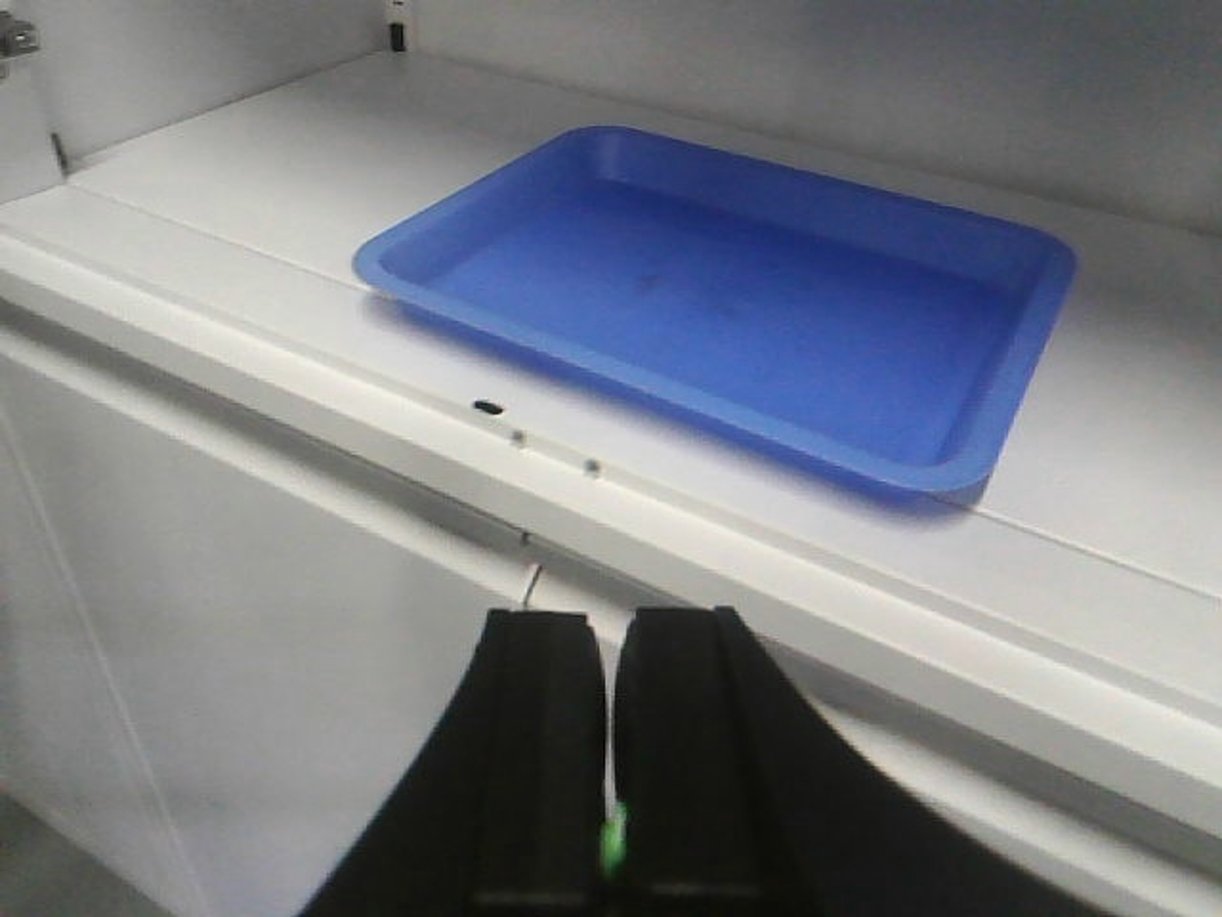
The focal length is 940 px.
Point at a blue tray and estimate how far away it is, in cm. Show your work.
Location: (850, 329)
Edges: (411, 218), (1029, 376)
Apparent size = √((1029 - 411)² + (376 - 218)²) = 638 px
Real size ≈ 32.9 cm
Distance from the camera = focal length · real size / apparent size = 940 · 32.9 / 638 = 48.5 cm
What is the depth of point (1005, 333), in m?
0.483
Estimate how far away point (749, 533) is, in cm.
37.6
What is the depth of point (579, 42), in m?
0.782
